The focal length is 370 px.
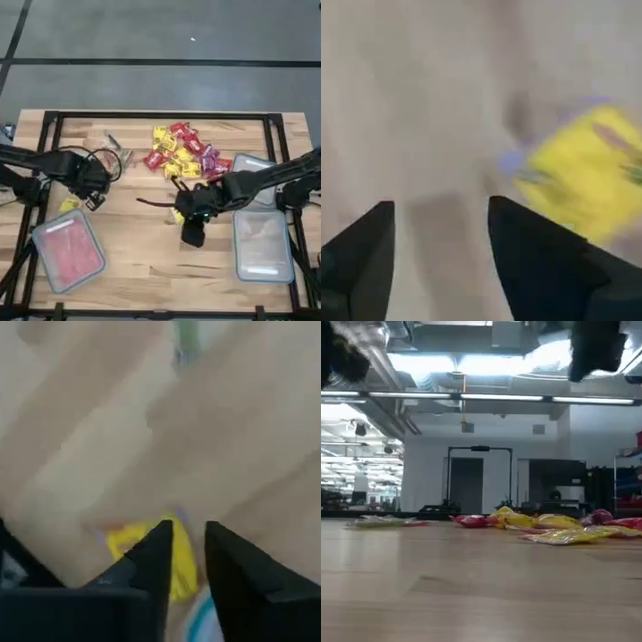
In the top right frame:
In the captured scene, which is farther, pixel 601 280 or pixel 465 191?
pixel 465 191

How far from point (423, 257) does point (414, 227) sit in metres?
0.022

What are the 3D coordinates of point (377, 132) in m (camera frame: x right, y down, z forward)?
(-0.076, -0.021, 0.261)

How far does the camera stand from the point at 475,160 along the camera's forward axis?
258 millimetres

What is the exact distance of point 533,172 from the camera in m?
0.257

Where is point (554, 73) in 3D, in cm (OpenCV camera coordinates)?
(4.7, -5.8, 25.9)

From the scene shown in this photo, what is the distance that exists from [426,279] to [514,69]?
0.517 ft

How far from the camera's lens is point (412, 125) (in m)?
0.260

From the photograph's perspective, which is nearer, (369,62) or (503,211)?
(503,211)

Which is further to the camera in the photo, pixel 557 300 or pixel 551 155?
pixel 551 155

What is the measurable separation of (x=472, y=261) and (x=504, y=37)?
15.6 cm

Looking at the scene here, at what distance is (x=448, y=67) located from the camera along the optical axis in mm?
261

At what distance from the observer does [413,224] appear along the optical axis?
0.847 ft

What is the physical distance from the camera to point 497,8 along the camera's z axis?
26.1 cm

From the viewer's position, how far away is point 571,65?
258 mm

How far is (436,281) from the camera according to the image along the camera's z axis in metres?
0.257

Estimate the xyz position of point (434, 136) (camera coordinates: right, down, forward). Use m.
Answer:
(-0.034, -0.017, 0.259)

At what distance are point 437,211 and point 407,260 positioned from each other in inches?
1.62

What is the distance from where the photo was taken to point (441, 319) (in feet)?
0.841

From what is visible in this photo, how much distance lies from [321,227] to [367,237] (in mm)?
211

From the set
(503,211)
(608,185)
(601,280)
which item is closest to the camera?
(601,280)

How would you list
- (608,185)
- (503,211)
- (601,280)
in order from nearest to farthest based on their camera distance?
(601,280)
(503,211)
(608,185)

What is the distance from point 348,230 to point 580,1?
0.237 metres
